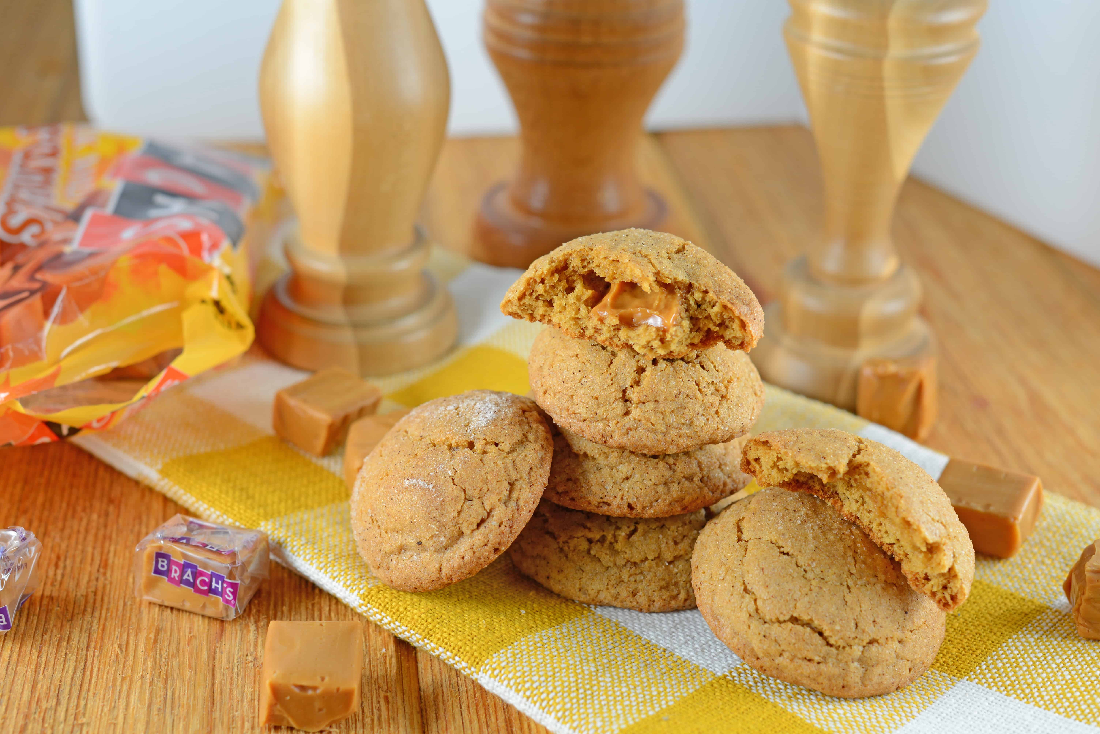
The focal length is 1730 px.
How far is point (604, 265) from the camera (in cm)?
34.3
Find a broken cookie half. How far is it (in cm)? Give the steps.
Location: (639, 296)
Edge pixels: (518, 280), (762, 311)
Size in pixels = √((762 - 518)² + (311 - 280)²) = 246 px
Real size ≈ 4.9 cm
Depth = focal length × real size / size in pixels = 1730 × 4.9 / 246 = 34.5 cm
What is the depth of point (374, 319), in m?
0.448
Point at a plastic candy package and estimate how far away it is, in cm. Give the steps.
Location: (201, 566)
Edge pixels: (134, 565), (267, 568)
Size in pixels = √((267 - 134)² + (568 - 565)²) = 133 px
Real size ≈ 2.7 cm
Depth = focal length × real size / size in pixels = 1730 × 2.7 / 133 = 35.1 cm
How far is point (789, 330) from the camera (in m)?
0.457
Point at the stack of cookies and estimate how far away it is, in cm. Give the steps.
Location: (636, 411)
Edge pixels: (616, 605), (649, 233)
Size in pixels = √((649 - 616)² + (605 - 233)²) = 373 px
Real size ≈ 7.6 cm
Depth = focal length × real size / size in pixels = 1730 × 7.6 / 373 = 35.2 cm
